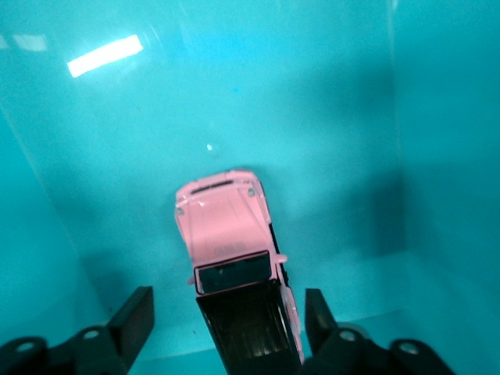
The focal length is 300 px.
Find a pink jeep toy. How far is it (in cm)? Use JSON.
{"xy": [245, 300], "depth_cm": 16.0}
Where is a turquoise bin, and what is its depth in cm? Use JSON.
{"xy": [358, 105], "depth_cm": 17.9}
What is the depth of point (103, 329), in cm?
11.4
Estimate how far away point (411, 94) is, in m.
0.16
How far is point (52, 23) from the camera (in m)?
0.16
